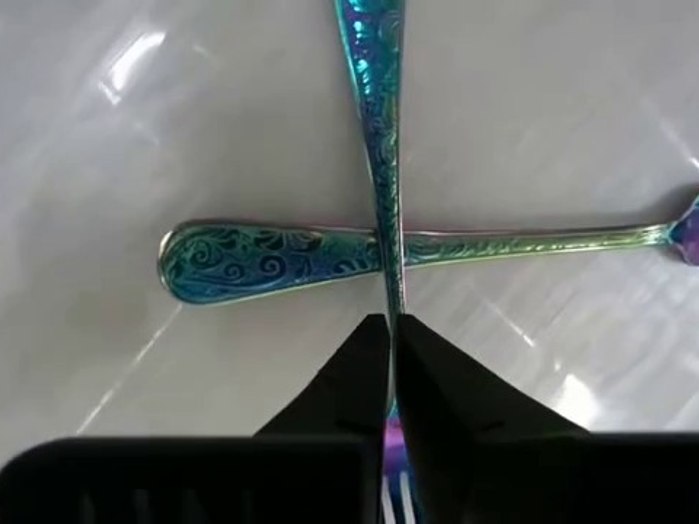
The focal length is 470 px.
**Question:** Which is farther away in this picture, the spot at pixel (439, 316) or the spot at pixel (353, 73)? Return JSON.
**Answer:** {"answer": "spot at pixel (439, 316)"}

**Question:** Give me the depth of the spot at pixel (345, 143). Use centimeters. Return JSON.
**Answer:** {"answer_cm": 11.3}

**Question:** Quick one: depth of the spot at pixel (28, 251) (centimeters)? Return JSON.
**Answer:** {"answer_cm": 10.4}

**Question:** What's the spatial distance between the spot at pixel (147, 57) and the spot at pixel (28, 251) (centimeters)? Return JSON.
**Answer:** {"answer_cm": 5.0}

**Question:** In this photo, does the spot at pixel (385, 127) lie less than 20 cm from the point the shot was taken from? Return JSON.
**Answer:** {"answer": true}

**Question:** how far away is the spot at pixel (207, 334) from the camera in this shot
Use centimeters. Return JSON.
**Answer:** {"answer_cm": 11.8}

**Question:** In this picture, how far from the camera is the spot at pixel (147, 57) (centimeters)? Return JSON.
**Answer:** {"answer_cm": 10.0}

